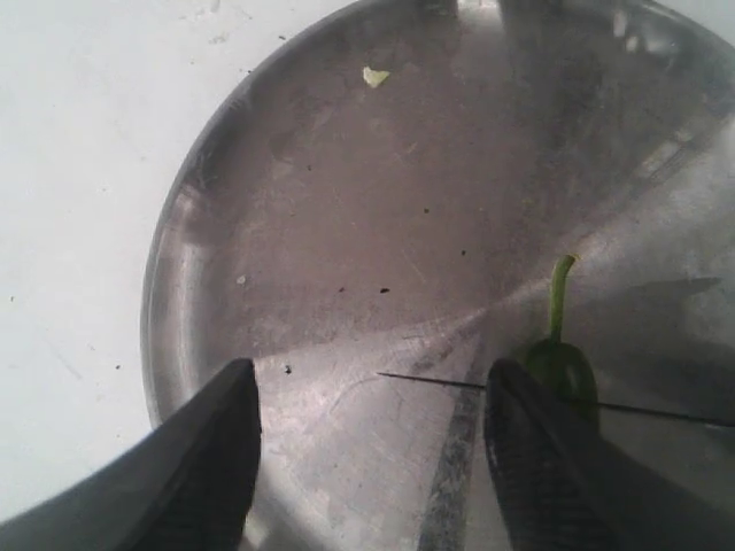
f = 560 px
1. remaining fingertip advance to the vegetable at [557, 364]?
64 mm
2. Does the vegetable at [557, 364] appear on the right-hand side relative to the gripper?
Yes
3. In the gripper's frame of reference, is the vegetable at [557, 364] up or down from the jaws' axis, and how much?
31 mm down
